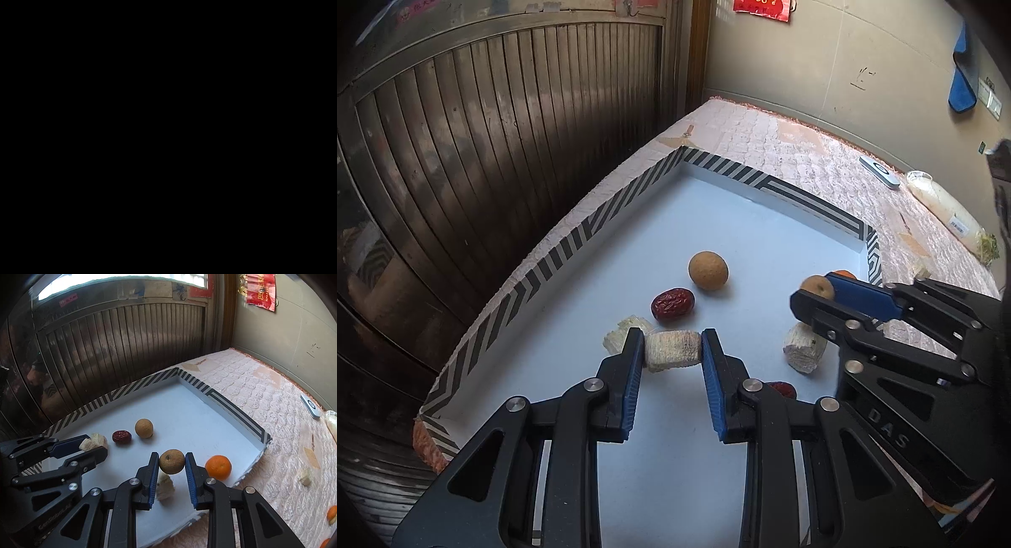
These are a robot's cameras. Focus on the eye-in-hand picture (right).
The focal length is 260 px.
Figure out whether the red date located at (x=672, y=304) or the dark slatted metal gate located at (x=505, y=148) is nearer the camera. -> red date
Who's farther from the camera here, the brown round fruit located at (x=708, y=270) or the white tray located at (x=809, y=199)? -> white tray
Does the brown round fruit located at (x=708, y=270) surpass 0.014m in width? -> Yes.
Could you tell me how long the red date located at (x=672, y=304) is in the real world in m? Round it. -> 0.03
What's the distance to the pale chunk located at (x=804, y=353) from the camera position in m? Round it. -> 0.14
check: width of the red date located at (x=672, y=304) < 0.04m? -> Yes.
